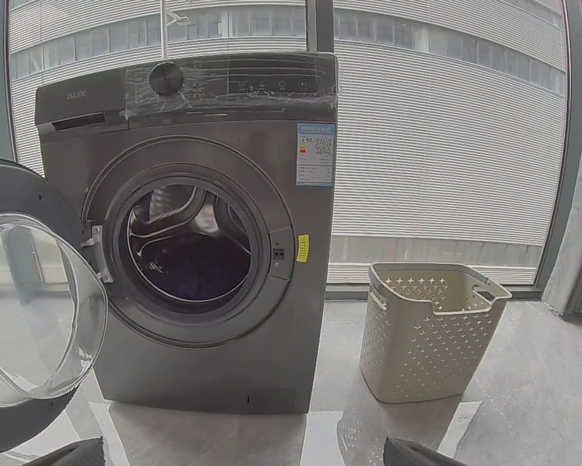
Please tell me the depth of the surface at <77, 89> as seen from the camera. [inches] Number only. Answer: 18.4
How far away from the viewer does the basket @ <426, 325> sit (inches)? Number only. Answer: 28.0
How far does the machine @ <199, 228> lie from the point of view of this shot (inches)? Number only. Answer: 24.3
